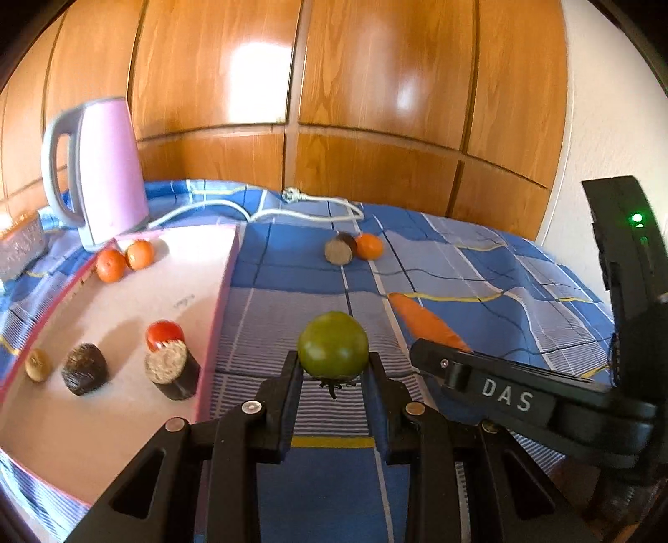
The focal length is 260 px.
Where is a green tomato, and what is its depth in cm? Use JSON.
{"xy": [332, 347], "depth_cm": 10.2}
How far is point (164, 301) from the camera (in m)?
0.205
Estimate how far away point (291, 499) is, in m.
0.098
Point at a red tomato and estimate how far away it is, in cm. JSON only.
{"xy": [161, 332], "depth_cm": 14.5}
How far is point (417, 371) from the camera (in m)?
0.181
